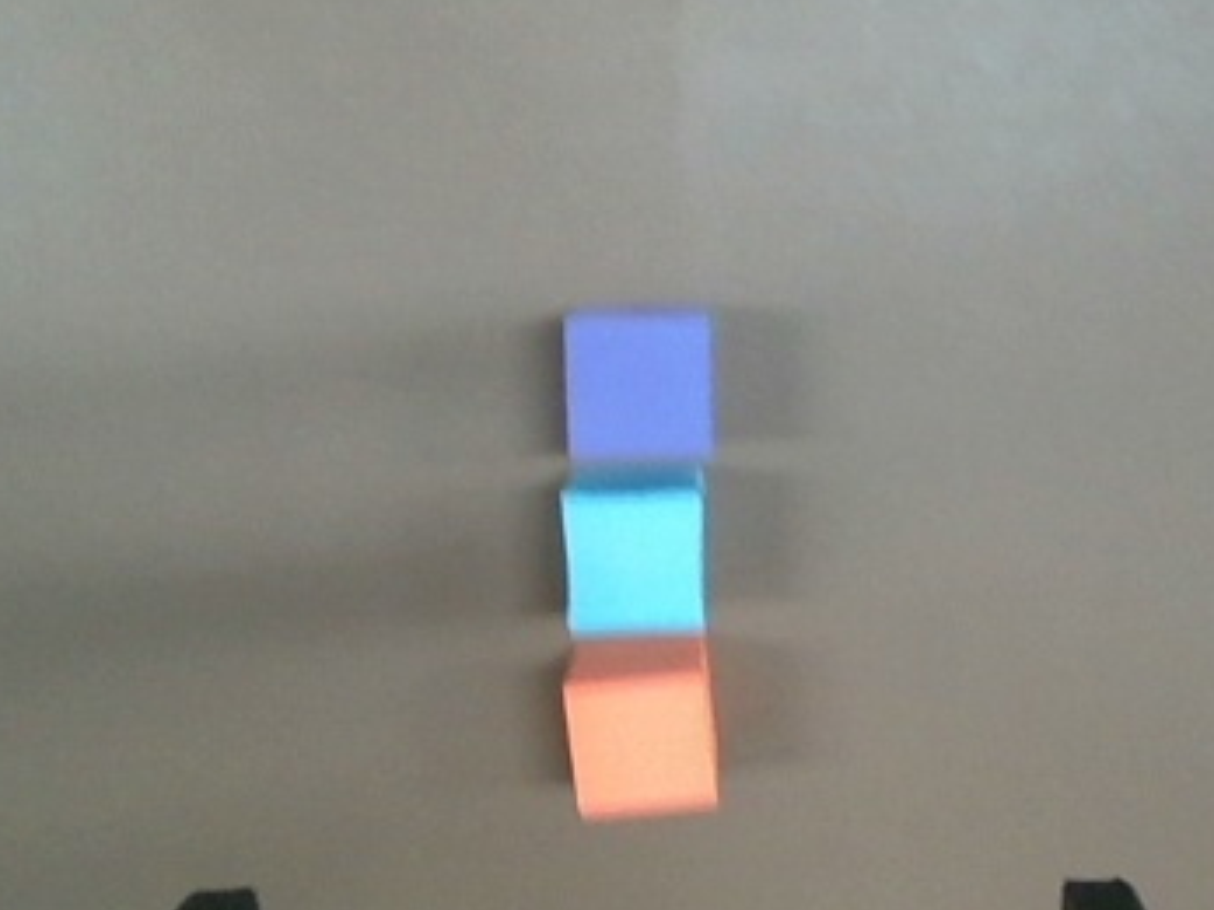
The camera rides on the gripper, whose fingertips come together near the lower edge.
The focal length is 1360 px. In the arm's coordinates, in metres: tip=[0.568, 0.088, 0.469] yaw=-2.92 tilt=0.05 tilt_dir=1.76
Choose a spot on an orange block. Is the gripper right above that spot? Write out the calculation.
Orange block: pixel (641, 694)
Spot straight below the gripper: (721, 371)
Offset right in the image ≈ -0.037 m
Offset up in the image ≈ -0.138 m
Image right, in the arm's axes = (cos(yaw), sin(yaw)) = (cos(-2.92), sin(-2.92)) = (-0.976, -0.220)
Image up, in the arm's axes = (-sin(yaw), cos(yaw)) = (0.220, -0.976)
Move = offset right × image right + offset up × image up = -0.037 × (-0.976, -0.220) + (-0.138) × (0.220, -0.976) = (0.006, 0.143) m
Goal = tip + move = (0.568, 0.088) + (0.006, 0.143) = (0.574, 0.231) m
Distance to move = √(0.006² + 0.143²) = 0.143 m
Lined up (within 0.02 m)? 0.143 ≥ 0.02, so no
